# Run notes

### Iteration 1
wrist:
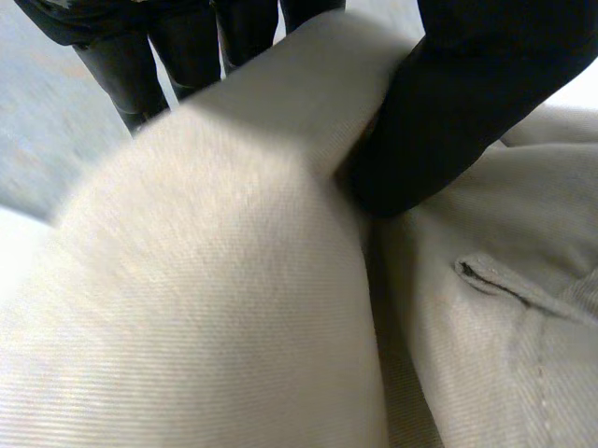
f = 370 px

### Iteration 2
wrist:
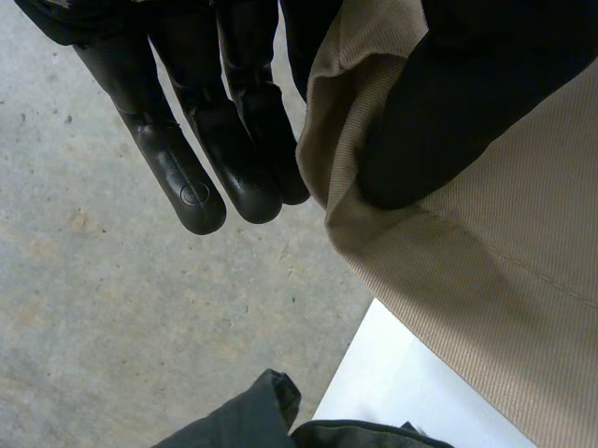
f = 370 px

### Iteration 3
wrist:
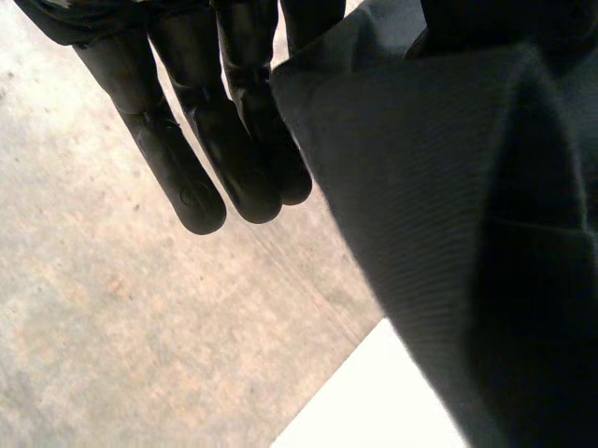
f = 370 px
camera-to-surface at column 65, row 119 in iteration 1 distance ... 50 centimeters
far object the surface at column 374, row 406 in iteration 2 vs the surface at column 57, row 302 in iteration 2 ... The surface at column 57, row 302 in iteration 2
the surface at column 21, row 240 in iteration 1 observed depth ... 49 centimeters
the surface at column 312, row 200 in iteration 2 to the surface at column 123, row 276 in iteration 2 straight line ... 28 centimeters
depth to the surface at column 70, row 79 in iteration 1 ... 49 centimeters
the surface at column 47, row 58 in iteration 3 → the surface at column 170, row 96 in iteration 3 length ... 21 centimeters
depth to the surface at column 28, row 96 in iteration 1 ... 50 centimeters
